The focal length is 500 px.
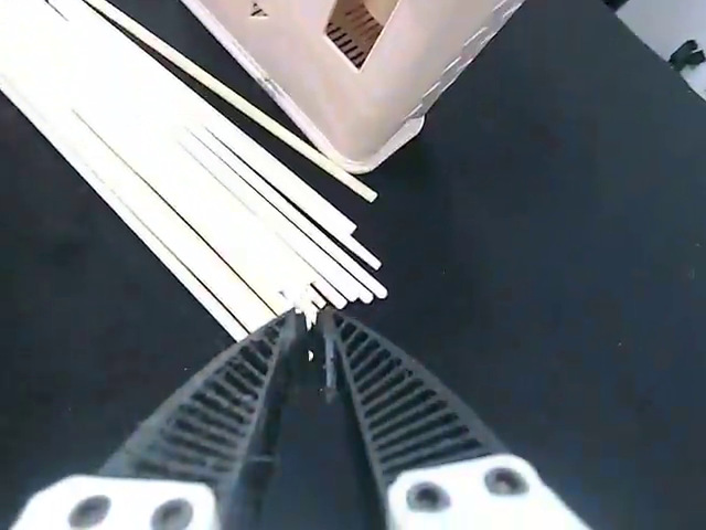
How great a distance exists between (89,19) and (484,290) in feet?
0.754

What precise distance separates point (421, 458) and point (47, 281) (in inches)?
6.58

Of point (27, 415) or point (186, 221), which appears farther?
point (186, 221)

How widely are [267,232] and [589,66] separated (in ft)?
0.911

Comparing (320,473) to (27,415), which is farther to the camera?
(320,473)

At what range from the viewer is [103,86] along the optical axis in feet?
0.725

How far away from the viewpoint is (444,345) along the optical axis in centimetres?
24.1

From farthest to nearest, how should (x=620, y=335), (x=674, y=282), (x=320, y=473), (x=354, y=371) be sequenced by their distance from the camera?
(x=674, y=282) > (x=620, y=335) > (x=320, y=473) > (x=354, y=371)

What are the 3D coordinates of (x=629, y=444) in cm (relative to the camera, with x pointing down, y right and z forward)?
(9.6, 14.6, 25.9)

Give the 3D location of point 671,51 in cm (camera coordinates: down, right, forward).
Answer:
(-51.8, 80.7, 124.3)

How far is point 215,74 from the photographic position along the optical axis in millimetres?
248

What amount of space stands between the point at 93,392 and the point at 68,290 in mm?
40

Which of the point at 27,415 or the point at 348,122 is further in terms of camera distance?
the point at 348,122

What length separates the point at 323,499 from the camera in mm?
199

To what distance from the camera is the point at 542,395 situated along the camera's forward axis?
25.1cm

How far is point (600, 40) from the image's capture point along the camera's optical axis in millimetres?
374

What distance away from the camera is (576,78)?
34.8cm

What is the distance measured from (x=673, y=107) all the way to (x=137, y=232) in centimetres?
38.8

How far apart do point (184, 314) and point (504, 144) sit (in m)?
0.210

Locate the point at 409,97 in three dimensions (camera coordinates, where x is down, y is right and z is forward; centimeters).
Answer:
(-6.9, 2.7, 21.4)

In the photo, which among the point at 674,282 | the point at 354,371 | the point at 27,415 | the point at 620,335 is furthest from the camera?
the point at 674,282

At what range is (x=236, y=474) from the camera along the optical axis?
82mm

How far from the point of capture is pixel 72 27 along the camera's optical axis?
225 mm
